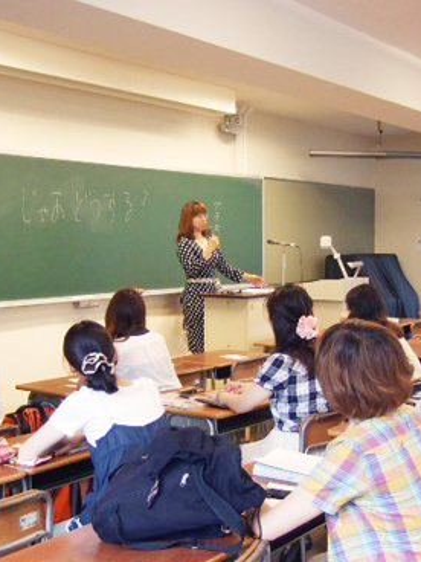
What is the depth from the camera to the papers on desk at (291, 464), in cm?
258.8
